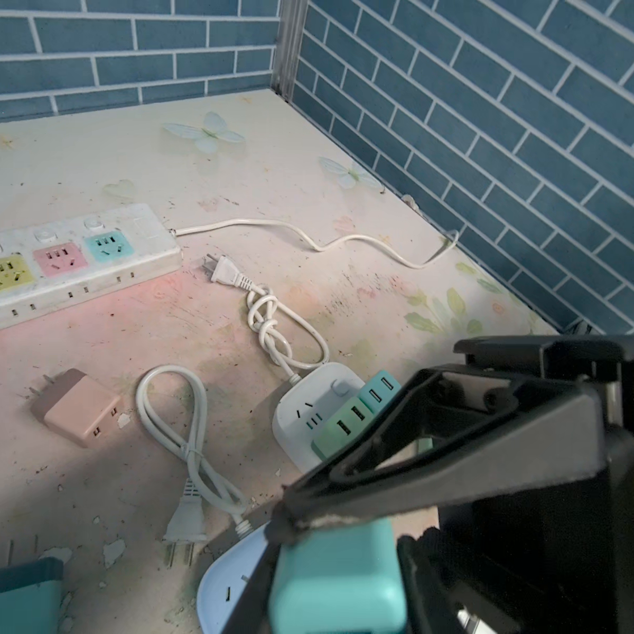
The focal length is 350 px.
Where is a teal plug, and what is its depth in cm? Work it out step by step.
Location: (337, 582)
Edges: (274, 576), (400, 576)
Apparent span = 400 − 274 = 126 px
Actual span ≈ 2.7 cm
Distance = focal length × actual span / apparent span = 350 × 2.7 / 126 = 7.5 cm
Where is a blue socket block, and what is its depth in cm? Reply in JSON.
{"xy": [108, 245], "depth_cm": 34.4}
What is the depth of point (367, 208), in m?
0.582
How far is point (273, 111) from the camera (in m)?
0.649
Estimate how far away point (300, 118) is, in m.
0.668
